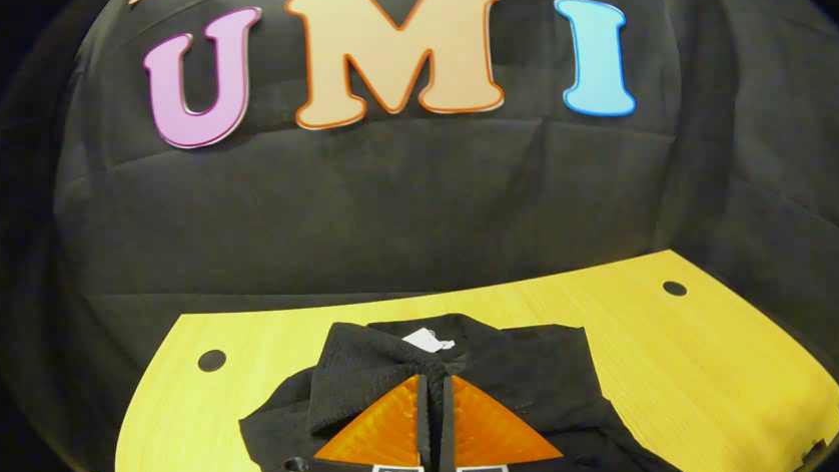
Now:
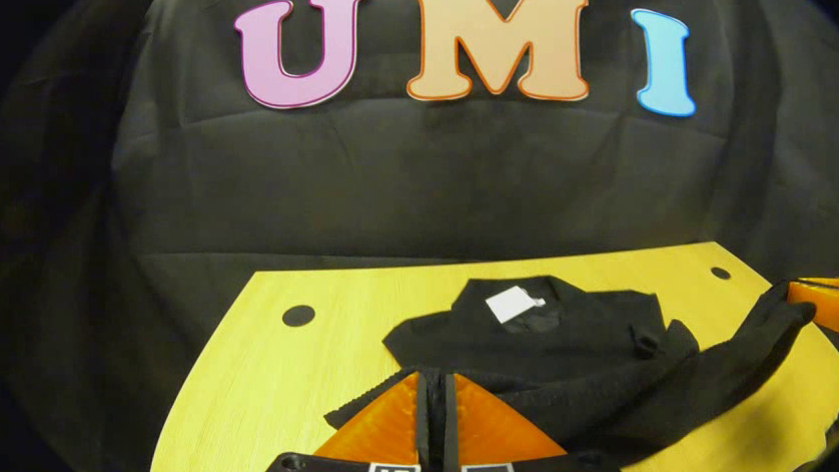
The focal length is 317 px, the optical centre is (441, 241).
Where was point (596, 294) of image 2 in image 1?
[511, 331]
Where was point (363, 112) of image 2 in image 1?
[264, 146]
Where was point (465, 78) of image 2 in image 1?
[357, 99]
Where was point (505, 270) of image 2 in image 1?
[419, 306]
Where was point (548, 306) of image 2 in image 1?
[456, 348]
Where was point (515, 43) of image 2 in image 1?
[412, 53]
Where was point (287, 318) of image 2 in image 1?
[202, 362]
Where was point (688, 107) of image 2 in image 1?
[626, 104]
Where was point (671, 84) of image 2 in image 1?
[604, 80]
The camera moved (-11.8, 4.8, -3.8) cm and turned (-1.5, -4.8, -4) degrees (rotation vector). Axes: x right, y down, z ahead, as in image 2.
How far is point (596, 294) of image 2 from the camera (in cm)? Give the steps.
In image 1: (511, 331)
Lens distortion: too large to triangulate
Depth by eye ≈ 46.4 cm
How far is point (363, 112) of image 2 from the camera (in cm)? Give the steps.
In image 1: (264, 146)
Lens distortion: too large to triangulate
Depth by eye ≈ 52.9 cm
